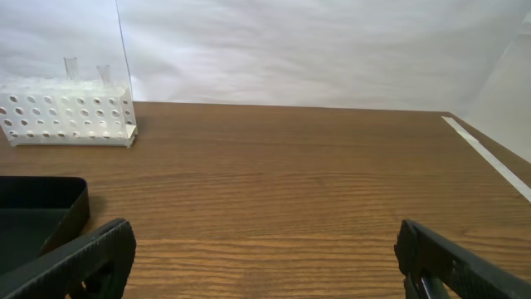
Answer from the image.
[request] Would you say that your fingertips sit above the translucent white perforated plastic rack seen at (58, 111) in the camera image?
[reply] no
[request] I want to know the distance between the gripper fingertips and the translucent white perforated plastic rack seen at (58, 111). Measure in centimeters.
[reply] 44.5 centimeters
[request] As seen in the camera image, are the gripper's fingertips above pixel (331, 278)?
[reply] yes
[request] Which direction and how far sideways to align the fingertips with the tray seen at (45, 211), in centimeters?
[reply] 26.6 centimeters left
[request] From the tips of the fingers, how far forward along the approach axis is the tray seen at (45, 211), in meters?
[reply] 0.137 meters
